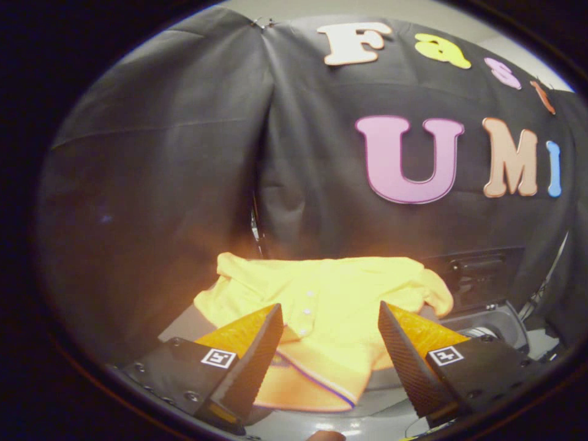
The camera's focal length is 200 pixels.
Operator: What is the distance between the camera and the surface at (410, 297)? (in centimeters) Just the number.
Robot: 21.6
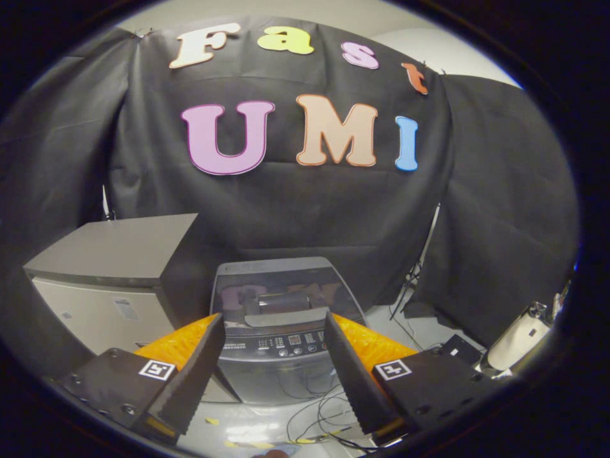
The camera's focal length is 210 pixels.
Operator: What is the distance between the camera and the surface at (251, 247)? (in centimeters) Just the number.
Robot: 77.9
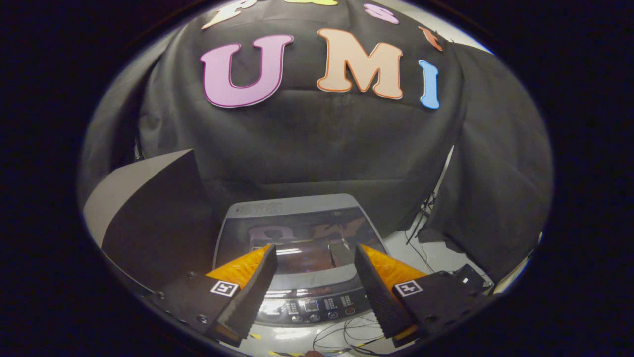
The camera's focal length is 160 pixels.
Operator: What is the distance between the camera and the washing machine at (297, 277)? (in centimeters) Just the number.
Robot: 25.0
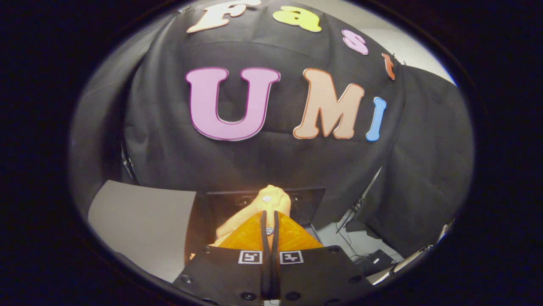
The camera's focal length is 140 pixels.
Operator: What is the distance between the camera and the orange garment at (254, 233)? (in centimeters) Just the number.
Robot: 9.5
